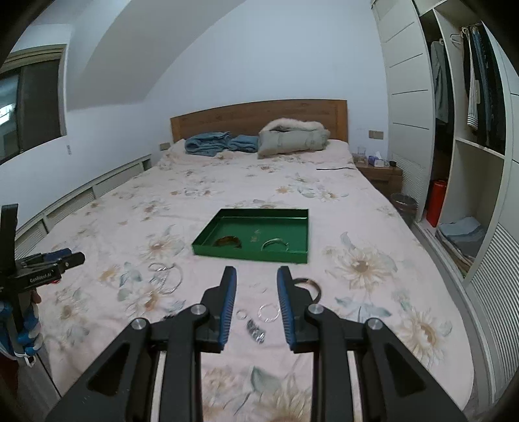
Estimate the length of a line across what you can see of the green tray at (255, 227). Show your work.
Real span ≈ 30.6 cm
Edge pixels: (199, 233), (307, 236)
Span in pixels = √((307 − 199)² + (236 − 233)²) = 108 px
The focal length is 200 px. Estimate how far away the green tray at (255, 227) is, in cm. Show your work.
Distance = focal length × real span / span in pixels = 200 × 30.6 / 108 = 56.7 cm
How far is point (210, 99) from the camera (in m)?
1.749
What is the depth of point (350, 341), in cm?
6.4
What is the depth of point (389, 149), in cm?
160.6
